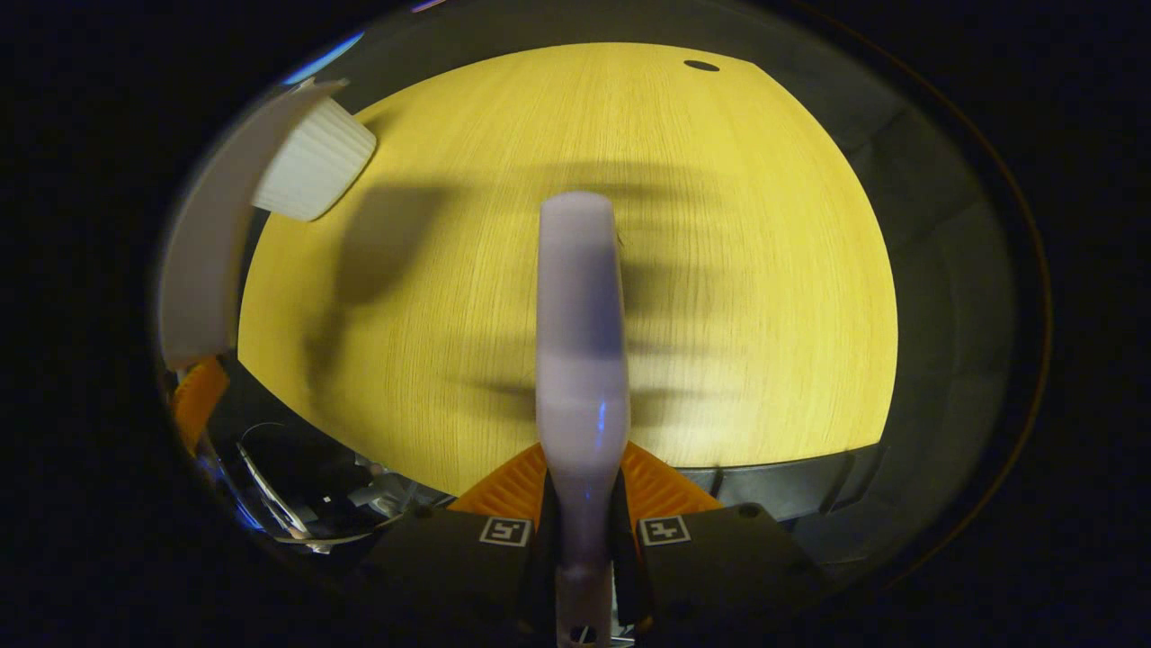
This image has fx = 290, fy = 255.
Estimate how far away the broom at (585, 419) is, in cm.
10.6
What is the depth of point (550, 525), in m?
0.07
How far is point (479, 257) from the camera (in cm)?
20.3
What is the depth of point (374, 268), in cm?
22.3
